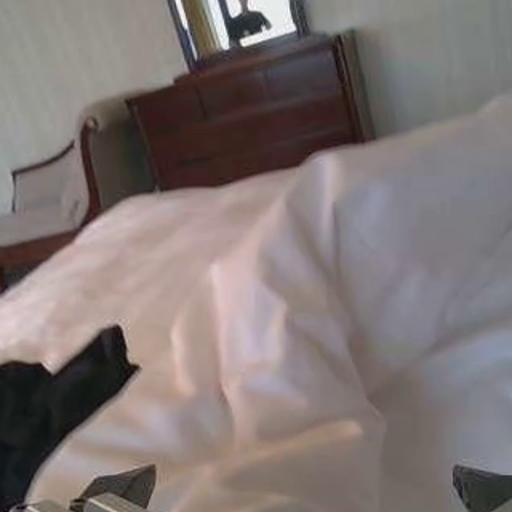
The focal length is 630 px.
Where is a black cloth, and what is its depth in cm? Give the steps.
Location: (245, 24)
Opposite edges: (227, 32), (264, 16)
Span in the image = √((264 − 227)² + (32 − 16)²) = 40 px
Actual span ≈ 21.7 cm
Distance = focal length × actual span ÷ span in the image = 630 × 21.7 ÷ 40 = 341.8 cm
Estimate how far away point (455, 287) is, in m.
0.41
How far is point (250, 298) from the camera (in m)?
0.36
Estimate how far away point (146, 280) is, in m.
1.15
